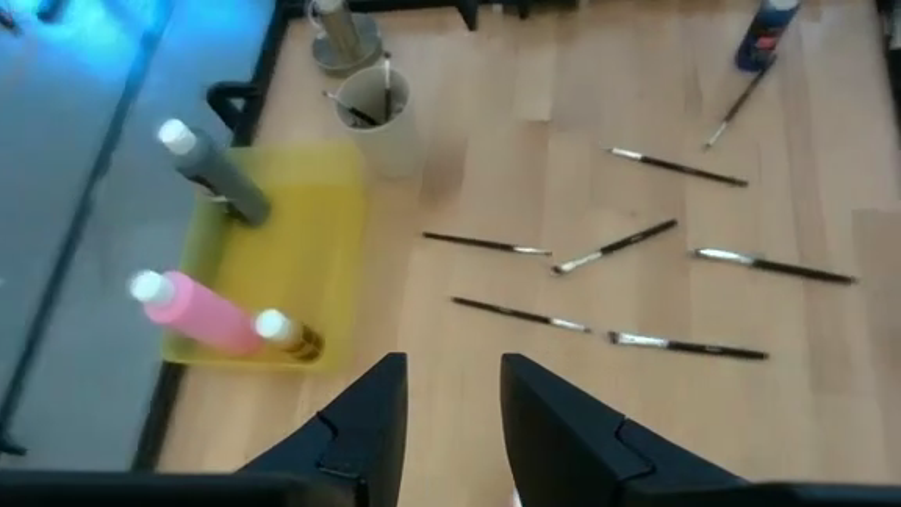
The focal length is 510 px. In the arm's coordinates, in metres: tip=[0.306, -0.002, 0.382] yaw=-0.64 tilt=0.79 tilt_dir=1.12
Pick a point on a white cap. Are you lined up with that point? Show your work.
White cap: at (152, 288)
Spot straight below the gripper: (501, 480)
Error right in the image ≈ -0.274 m
Error up in the image ≈ 0.147 m
Image right, in the arm's axes = (cos(yaw), sin(yaw)) = (cos(-0.64), sin(-0.64)) = (0.802, -0.597)
Image up, in the arm's axes = (-sin(yaw), cos(yaw)) = (0.597, 0.802)
Move = error right × image right + error up × image up = -0.274 × (0.802, -0.597) + 0.147 × (0.597, 0.802) = (-0.132, 0.281) m
Goal = tip + move = (0.306, -0.002) + (-0.132, 0.281) = (0.174, 0.279) m
Length of the move = √((-0.132)² + 0.281²) = 0.310 m
Lined up (within 0.02 m)? 0.310 ≥ 0.02, so no
